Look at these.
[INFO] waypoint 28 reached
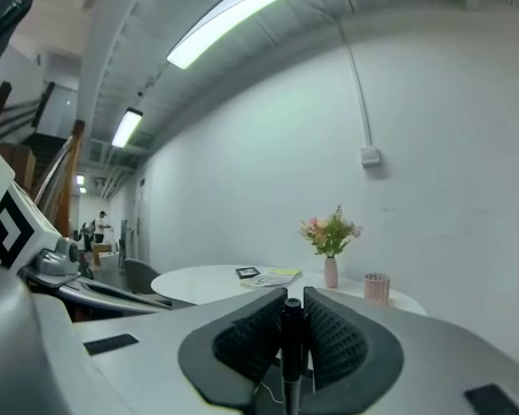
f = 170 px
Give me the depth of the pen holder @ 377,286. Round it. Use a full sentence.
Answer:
The distance from the camera to the pen holder @ 377,286 is 17 inches.
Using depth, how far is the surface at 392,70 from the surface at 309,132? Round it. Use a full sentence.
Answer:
The surface at 392,70 and the surface at 309,132 sit about 25 inches from each other.
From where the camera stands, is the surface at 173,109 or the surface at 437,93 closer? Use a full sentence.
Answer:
Of the two, the surface at 173,109 and the surface at 437,93, the one nearest the camera is the surface at 437,93.
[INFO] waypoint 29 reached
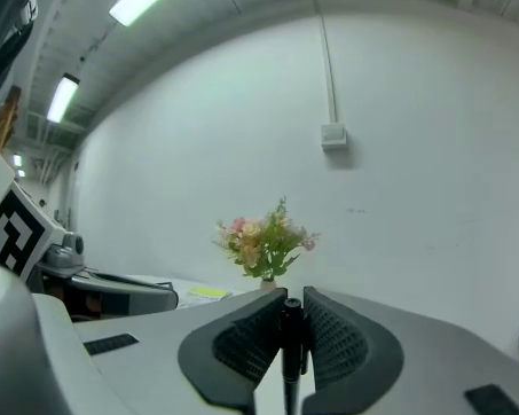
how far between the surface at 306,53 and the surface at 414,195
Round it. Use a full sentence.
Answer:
A string stretched from the surface at 306,53 to the surface at 414,195 would measure 32 inches.
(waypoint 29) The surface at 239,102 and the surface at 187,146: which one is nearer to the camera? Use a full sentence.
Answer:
Between the surface at 239,102 and the surface at 187,146, the one that comes first in depth is the surface at 239,102.
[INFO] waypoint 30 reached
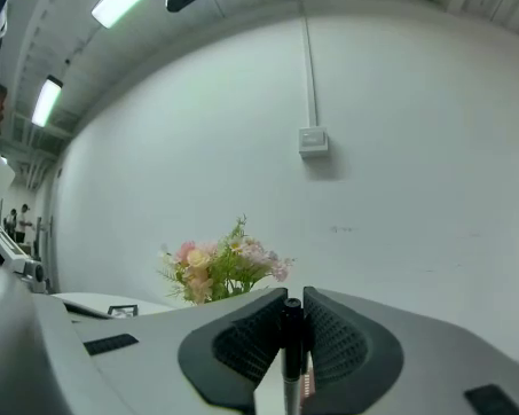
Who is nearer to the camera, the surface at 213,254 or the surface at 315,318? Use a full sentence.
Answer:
Of the surface at 315,318 and the surface at 213,254, the one nearer the lens is the surface at 315,318.
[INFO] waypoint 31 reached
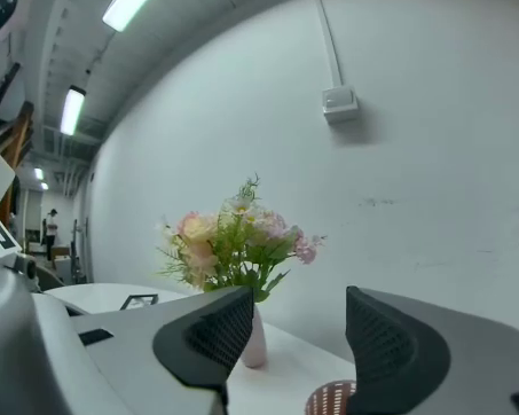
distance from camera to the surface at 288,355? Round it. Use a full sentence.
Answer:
The distance between the lens and the surface at 288,355 is 12 inches.
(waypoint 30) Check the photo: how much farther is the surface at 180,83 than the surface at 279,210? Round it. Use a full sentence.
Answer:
Measured from the camera, the surface at 180,83 sits behind the surface at 279,210 by 14 inches.
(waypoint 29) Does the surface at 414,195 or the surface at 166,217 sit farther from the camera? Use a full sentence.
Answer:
Of the surface at 414,195 and the surface at 166,217, the one farther from the camera is the surface at 166,217.
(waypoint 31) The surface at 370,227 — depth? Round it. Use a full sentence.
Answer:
Along the camera's viewing axis, the surface at 370,227 is 13 inches out.
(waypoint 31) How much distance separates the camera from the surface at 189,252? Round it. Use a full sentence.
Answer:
The surface at 189,252 lies at roughly 9 inches from the camera.
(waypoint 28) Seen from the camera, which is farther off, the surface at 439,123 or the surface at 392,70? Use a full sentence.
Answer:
Between the surface at 439,123 and the surface at 392,70, the more distant from the lens is the surface at 392,70.
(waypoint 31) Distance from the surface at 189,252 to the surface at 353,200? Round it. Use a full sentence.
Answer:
The surface at 189,252 lies at a distance from the surface at 353,200 of about 14 inches.
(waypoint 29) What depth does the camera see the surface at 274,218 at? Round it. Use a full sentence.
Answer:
The camera is separated from the surface at 274,218 by 16 inches.
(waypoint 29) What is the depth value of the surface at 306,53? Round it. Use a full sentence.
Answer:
In camera coordinates, the surface at 306,53 has a depth of 26 inches.
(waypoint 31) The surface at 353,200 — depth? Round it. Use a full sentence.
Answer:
Along the camera's viewing axis, the surface at 353,200 is 14 inches out.
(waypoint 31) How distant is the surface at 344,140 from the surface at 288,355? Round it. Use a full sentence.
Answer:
The straight-line distance between the surface at 288,355 and the surface at 344,140 is 21 inches.
